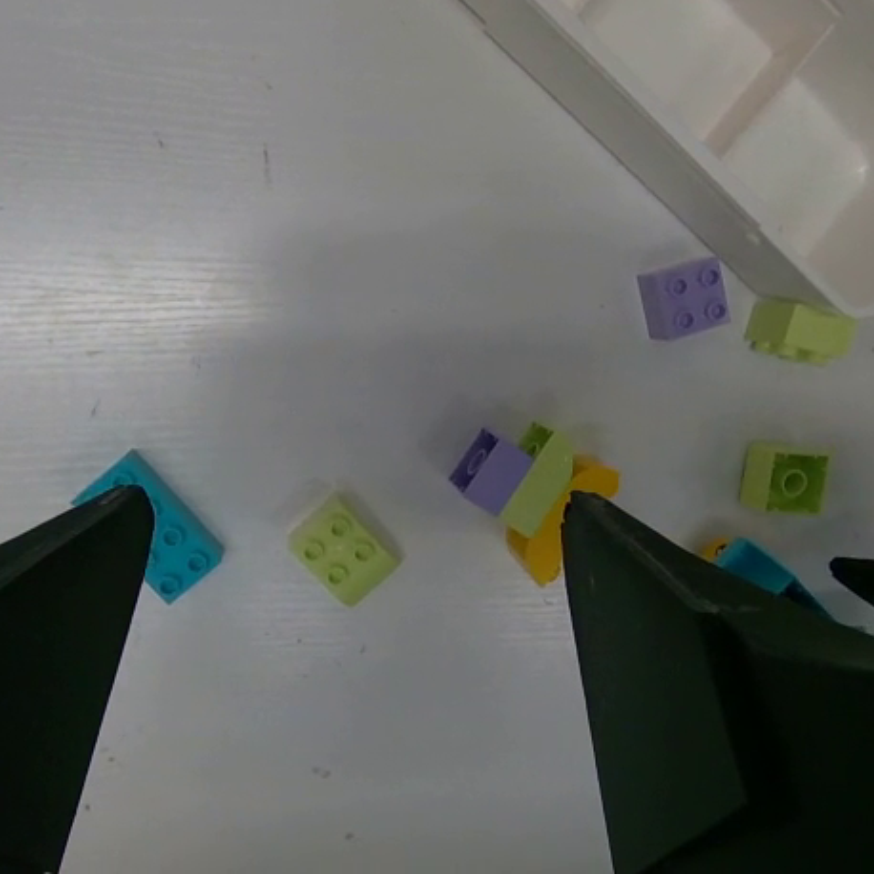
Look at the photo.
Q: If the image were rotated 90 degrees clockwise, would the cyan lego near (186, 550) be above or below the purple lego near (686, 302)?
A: above
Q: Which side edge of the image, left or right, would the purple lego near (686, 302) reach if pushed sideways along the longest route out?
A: left
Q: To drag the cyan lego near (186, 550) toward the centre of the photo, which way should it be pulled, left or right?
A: right
